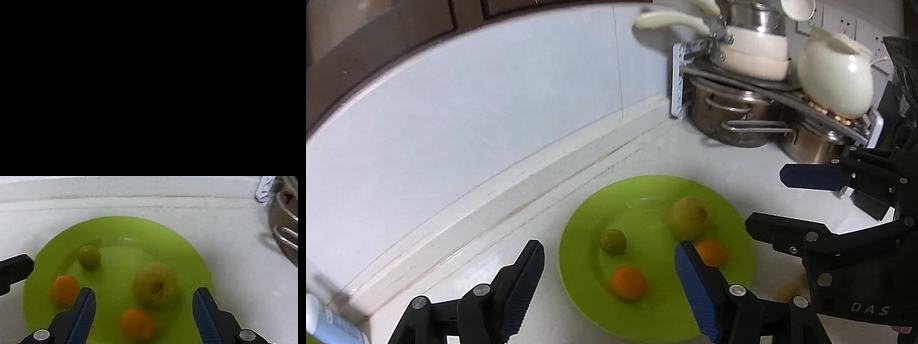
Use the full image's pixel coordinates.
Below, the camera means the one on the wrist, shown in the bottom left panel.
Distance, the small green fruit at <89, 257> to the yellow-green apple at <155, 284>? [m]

0.091 m.

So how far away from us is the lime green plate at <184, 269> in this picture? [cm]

26.9 cm.

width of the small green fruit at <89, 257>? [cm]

2.9 cm.

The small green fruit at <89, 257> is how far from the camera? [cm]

25.9 cm.

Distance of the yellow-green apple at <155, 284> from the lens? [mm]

213 mm.

